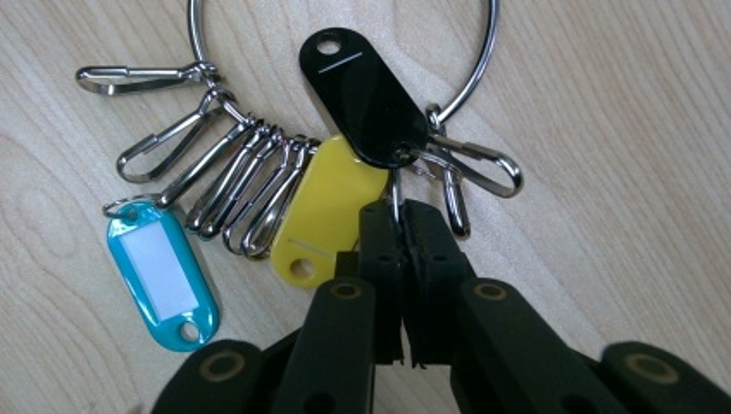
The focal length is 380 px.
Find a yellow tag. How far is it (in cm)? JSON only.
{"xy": [333, 202], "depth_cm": 10.6}
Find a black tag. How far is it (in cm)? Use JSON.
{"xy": [362, 95], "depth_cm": 10.2}
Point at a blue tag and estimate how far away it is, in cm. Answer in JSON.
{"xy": [161, 278], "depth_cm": 11.0}
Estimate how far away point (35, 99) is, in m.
0.109
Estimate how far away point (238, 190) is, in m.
0.109
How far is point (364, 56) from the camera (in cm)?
10.5
